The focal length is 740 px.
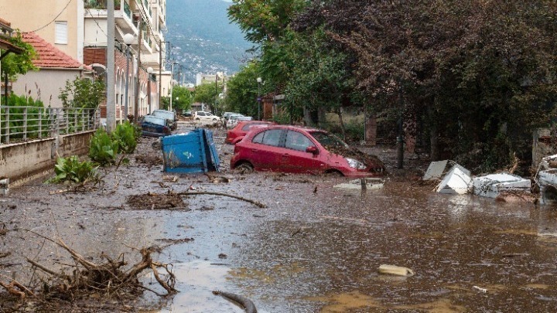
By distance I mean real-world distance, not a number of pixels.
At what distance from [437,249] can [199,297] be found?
365cm

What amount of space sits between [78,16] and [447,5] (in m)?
32.2

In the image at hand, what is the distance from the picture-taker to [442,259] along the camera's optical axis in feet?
28.2

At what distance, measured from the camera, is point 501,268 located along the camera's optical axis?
320 inches

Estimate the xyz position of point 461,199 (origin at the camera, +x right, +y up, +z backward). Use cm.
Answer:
(373, -87, -1509)

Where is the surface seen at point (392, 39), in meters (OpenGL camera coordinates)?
(3.15, 3.25, -20.45)

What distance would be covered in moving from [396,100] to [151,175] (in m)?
7.45

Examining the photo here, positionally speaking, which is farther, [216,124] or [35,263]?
[216,124]

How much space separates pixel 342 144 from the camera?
1939 cm

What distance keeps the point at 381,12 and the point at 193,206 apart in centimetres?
1059

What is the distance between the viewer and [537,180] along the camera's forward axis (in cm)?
1413

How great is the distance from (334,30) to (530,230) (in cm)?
1659

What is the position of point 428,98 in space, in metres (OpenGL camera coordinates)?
(4.25, 1.64, -20.88)

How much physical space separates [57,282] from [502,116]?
14.2m

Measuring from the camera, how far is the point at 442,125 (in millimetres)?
22469

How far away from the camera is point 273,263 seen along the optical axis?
325 inches

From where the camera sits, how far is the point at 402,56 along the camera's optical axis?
1909 centimetres

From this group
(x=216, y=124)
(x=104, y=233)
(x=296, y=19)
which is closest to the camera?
(x=104, y=233)

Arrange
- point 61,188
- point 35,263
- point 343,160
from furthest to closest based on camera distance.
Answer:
1. point 343,160
2. point 61,188
3. point 35,263

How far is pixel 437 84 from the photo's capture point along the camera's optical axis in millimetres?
18656

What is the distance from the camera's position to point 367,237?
397 inches

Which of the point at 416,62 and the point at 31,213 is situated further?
the point at 416,62
